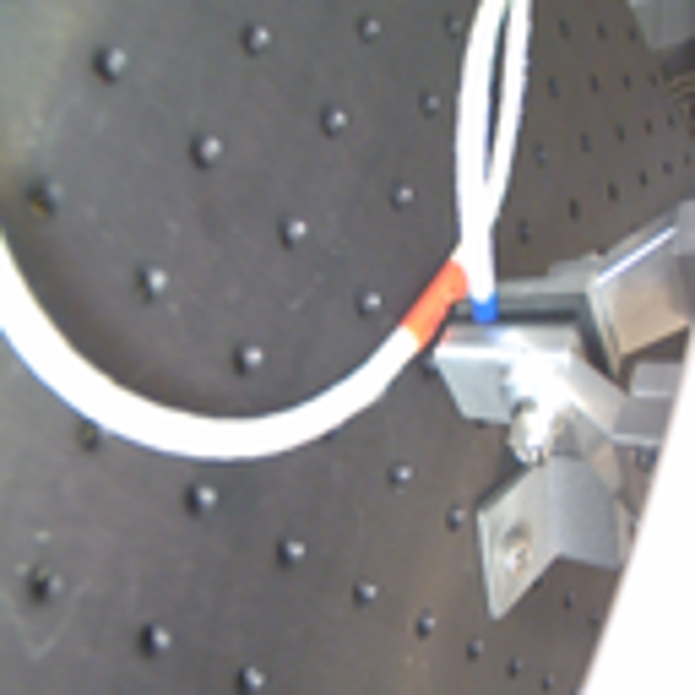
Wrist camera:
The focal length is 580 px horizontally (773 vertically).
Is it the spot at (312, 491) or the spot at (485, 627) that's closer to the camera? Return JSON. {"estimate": "spot at (312, 491)"}
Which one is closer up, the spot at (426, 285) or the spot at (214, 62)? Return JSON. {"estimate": "spot at (214, 62)"}
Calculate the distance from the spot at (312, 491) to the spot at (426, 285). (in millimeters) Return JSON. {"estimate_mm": 51}
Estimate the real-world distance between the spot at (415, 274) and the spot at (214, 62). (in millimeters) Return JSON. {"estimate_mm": 64}
